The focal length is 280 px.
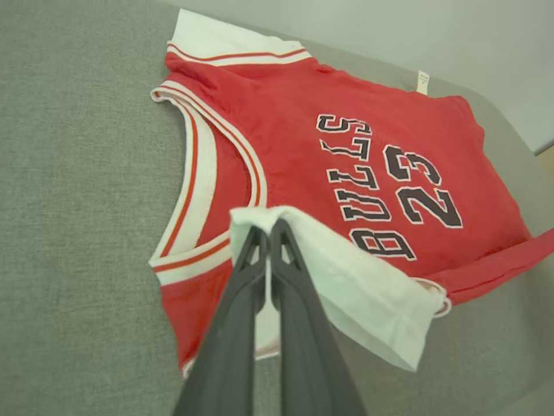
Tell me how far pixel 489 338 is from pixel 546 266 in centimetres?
19.1

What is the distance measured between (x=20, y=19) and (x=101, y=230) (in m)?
0.205

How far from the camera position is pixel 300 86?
0.946 ft

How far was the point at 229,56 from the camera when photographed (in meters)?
0.257

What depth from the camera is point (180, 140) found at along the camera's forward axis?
209 millimetres

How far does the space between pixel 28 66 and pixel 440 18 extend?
0.719 meters

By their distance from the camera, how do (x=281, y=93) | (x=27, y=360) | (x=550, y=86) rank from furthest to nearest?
(x=550, y=86) → (x=281, y=93) → (x=27, y=360)

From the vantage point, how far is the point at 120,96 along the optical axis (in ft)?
0.675

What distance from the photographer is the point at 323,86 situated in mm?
307

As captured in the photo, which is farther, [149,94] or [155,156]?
[149,94]

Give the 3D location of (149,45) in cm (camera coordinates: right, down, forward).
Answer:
(-11.7, -15.0, 24.8)

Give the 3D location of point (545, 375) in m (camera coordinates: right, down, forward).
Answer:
(0.265, 0.165, 0.278)

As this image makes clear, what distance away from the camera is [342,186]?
24.2cm

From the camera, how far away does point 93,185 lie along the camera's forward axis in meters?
0.169

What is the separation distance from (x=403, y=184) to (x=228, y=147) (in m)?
0.175

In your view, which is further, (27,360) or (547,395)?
(547,395)

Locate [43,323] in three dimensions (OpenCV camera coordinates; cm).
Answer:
(-11.8, 5.8, 13.5)

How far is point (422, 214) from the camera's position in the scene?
0.897 feet

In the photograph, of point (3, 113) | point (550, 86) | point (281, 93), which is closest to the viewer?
point (3, 113)

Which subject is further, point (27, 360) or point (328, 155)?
point (328, 155)

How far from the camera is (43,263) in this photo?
0.469ft

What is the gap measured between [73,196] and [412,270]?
251mm

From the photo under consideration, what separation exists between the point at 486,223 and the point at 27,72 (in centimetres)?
43.7
